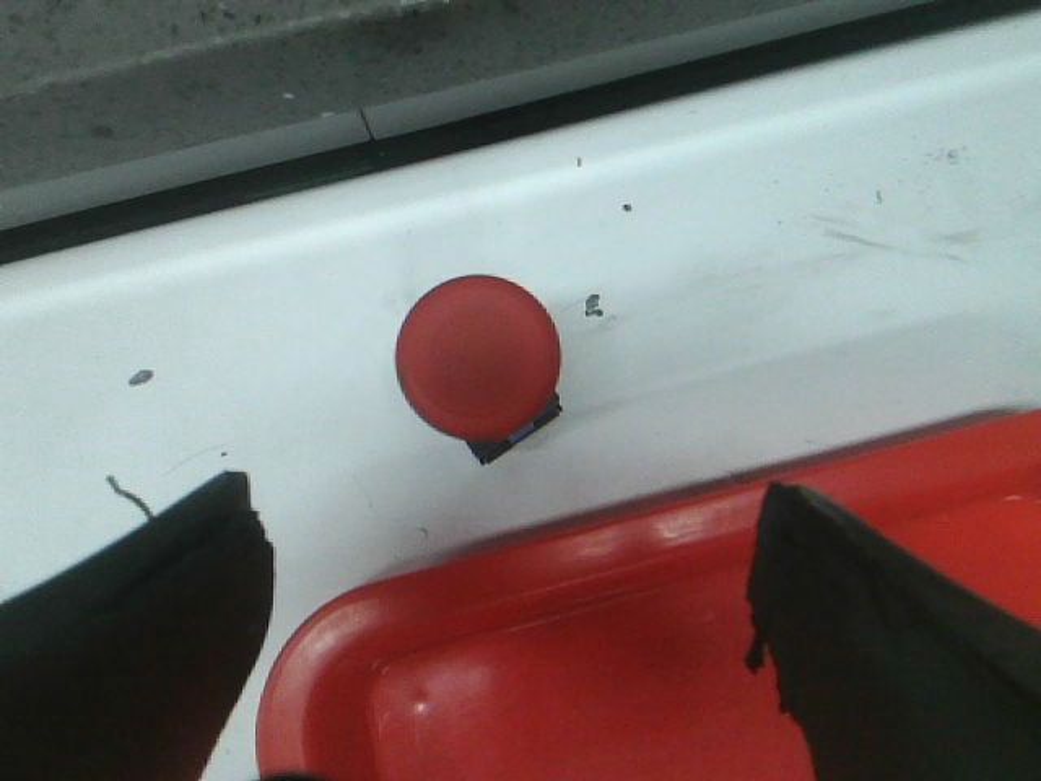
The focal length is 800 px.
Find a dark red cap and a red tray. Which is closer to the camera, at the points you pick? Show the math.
Dark red cap: at (479, 342), depth ~ 18.2 cm
Red tray: at (573, 654), depth ~ 23.6 cm
Depths: 18.2 < 23.6
Answer: dark red cap
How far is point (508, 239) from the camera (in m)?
0.264
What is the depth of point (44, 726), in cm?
6.4
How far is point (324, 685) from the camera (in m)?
0.210
